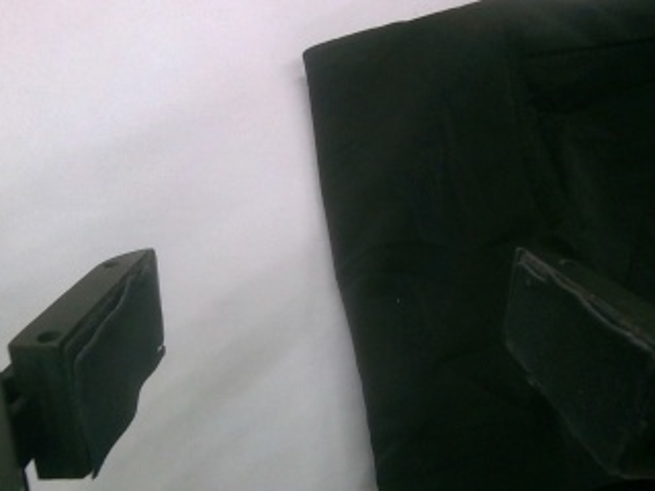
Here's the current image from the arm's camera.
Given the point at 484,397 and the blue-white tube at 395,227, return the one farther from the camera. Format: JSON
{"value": null}
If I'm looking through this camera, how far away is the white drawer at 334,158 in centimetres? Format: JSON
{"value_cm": null}
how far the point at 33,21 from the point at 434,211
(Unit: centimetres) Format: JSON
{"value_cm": 20.8}
